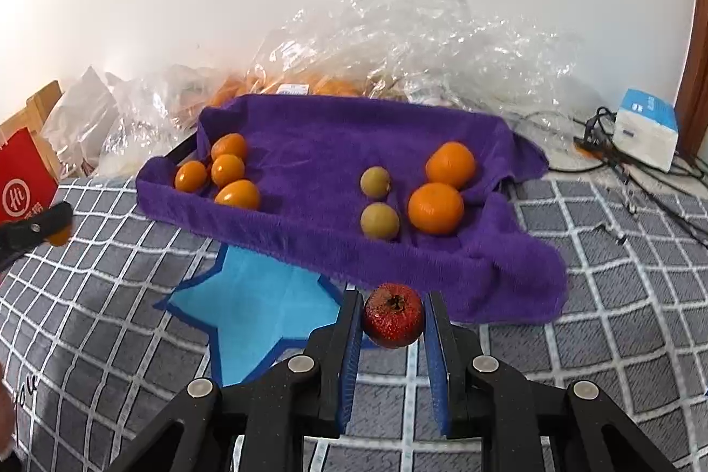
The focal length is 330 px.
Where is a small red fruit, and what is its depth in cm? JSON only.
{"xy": [393, 317], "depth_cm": 10.8}
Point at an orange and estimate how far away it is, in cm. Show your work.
Pixel: (435, 207)
Edge pixels: (408, 209), (463, 209)
Apparent span = 463 - 408 = 55 px
True span: about 4.0 cm
Distance = focal length * true span / apparent span = 330 * 4.0 / 55 = 24.0 cm
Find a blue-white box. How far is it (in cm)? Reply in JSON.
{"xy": [645, 125], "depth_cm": 31.1}
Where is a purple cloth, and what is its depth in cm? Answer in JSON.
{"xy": [312, 146], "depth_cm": 34.5}
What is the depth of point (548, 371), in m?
0.164
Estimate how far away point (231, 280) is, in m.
0.218
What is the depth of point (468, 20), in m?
0.387
